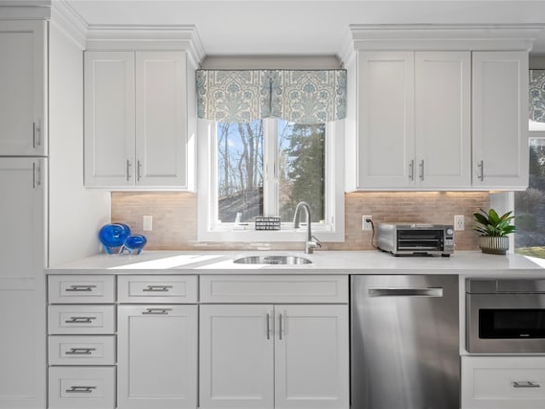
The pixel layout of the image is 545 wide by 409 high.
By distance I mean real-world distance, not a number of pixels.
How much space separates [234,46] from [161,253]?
159 centimetres

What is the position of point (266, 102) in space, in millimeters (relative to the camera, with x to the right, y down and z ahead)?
(-43, -764, 2797)

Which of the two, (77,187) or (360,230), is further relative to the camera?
(360,230)

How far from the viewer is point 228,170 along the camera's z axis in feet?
9.64

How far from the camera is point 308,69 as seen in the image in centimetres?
283

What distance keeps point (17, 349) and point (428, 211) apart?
2.83 meters

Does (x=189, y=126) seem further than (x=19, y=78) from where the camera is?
Yes

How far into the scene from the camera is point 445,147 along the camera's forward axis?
2474mm

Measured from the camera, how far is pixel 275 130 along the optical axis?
293cm

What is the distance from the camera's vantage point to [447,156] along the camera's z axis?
97.4 inches

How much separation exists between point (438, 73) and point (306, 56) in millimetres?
956

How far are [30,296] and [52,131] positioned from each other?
94 centimetres

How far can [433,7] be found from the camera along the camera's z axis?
2.19m

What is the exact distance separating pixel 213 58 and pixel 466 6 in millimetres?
1719

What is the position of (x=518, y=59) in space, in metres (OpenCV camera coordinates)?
(1.61, -0.95, 2.47)

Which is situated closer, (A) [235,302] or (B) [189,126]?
(A) [235,302]

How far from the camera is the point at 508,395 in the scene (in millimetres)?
2132

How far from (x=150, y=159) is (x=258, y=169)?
85 cm

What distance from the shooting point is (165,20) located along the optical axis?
233 cm

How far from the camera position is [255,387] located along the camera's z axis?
2.09 metres

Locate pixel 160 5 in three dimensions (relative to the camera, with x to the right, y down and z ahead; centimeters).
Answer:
(-65, -116, 215)
